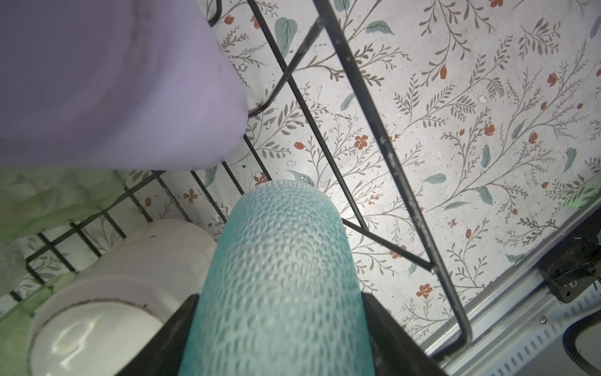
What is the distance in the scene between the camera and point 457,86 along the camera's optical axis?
211mm

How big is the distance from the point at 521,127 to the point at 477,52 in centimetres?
9.4

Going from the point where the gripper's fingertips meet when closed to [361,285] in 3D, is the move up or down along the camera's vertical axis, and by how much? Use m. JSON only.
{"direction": "down", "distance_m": 0.054}

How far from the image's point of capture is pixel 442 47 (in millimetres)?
202

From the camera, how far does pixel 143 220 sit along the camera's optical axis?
197 mm

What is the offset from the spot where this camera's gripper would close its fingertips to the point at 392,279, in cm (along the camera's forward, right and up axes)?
(14.8, 12.7, -5.0)

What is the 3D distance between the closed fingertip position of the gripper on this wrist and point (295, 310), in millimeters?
34

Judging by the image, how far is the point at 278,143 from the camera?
200 mm

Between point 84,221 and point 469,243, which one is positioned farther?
point 469,243

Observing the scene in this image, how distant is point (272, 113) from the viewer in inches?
7.66

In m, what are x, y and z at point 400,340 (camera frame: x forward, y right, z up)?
(0.063, 0.035, -0.043)

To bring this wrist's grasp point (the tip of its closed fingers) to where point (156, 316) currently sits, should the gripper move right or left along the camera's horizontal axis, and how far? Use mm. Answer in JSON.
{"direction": "left", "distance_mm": 60}

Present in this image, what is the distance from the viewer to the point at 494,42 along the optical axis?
0.681ft

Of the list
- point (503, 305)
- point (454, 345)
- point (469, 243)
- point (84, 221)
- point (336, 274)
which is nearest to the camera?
point (336, 274)

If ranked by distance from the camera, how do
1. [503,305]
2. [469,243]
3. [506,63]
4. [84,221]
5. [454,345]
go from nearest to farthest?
[454,345] → [84,221] → [506,63] → [469,243] → [503,305]

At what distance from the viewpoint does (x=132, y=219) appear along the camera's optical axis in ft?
0.64

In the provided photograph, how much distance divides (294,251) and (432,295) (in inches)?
10.60

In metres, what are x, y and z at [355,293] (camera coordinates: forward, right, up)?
(0.078, 0.027, -0.037)

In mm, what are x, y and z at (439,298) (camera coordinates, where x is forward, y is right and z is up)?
(255, 192, -127)

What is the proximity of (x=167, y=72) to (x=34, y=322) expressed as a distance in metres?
0.13

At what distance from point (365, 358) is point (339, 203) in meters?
0.16

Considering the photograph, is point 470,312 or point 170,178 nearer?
point 170,178

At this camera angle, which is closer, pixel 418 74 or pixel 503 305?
pixel 418 74

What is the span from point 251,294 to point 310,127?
0.534ft

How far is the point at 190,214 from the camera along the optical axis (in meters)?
0.20

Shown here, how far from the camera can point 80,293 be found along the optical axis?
0.324 ft

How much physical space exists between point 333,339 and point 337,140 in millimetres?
172
